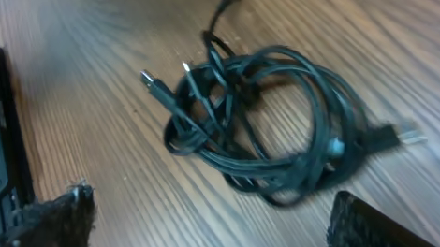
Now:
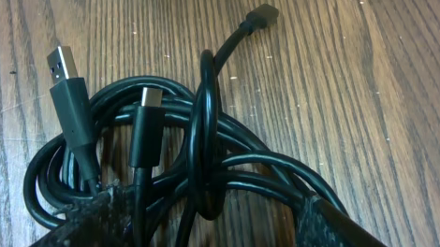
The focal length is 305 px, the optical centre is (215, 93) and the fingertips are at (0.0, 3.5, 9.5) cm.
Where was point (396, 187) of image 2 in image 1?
[357, 30]
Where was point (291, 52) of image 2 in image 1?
[259, 3]
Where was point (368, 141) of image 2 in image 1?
[328, 18]
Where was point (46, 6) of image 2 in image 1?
[131, 72]
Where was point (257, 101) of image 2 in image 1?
[257, 42]
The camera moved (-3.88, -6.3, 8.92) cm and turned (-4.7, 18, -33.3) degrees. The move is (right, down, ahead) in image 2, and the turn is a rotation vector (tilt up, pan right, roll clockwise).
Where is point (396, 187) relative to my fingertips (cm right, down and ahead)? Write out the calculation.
In image 1: (357, 30)
Lens distortion: small
Without the rotation = (357, 30) rotated by (4.7, -18, 33.3) degrees = (274, 68)
Parallax in x = 274 - 396 = -122 px
Pixels from centre = 274 - 215 = 59 px
Depth = (focal length × move right - pixels from centre × move ahead) / parallax = (305 × (-3.88) - 59 × 8.92) / (-122) = (-1183.4 - 526.28) / (-122) = -1709.68 / (-122) = 14.0 cm
Right of the camera = (x - centre x) × depth / focal length = (396 - 215) × 14.0 / 305 = 8.3 cm
Down from the camera = (y - centre y) × depth / focal length = (187 - 93) × 14.0 / 305 = 4.3 cm
Offset = (right, down, depth) - fingertips = (8.3, 4.3, 14.0) - (0.0, 3.5, 9.5) = (8.3, 0.8, 4.5) cm
Between the fingers? no
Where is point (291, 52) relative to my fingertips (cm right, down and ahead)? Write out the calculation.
In image 1: (259, 3)
Lens distortion: small
Without the rotation = (259, 3) rotated by (4.7, -18, 33.3) degrees = (218, -9)
Parallax in x = 218 - 291 = -73 px
Pixels from centre = 218 - 215 = 3 px
Depth = (focal length × move right - pixels from centre × move ahead) / parallax = (305 × (-3.88) - 3 × 8.92) / (-73) = (-1183.4 - 26.76) / (-73) = -1210.16 / (-73) = 16.6 cm
Right of the camera = (x - centre x) × depth / focal length = (291 - 215) × 16.6 / 305 = 4.1 cm
Down from the camera = (y - centre y) × depth / focal length = (52 - 93) × 16.6 / 305 = -2.2 cm
Offset = (right, down, depth) - fingertips = (4.1, -2.2, 16.6) - (0.0, 3.5, 9.5) = (4.1, -5.7, 7.1) cm
Between the fingers? no
